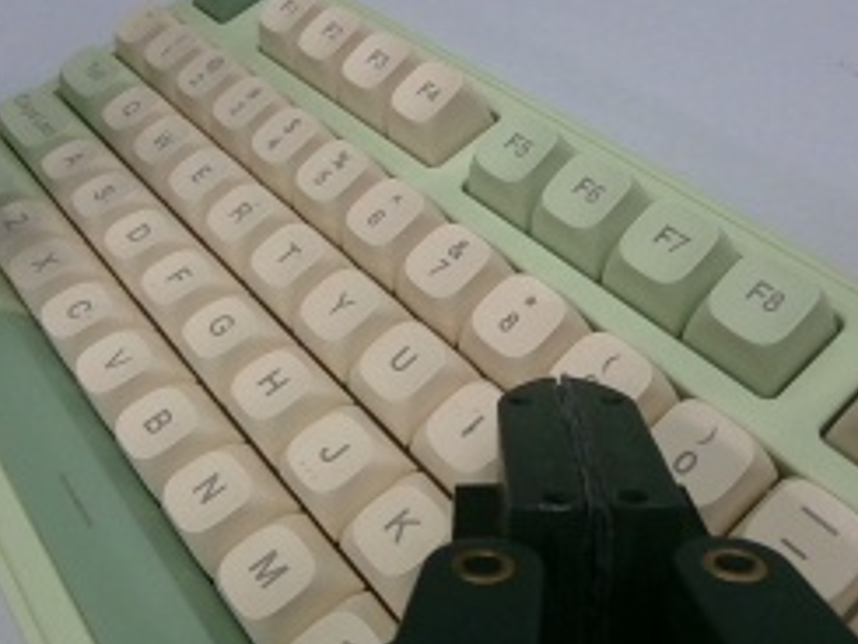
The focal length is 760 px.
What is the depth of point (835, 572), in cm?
9.7
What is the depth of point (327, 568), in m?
0.115
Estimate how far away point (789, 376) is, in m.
0.120
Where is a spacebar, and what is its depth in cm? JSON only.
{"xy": [166, 631], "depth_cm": 11.4}
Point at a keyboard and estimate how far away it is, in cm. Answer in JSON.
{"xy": [288, 239], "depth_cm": 15.2}
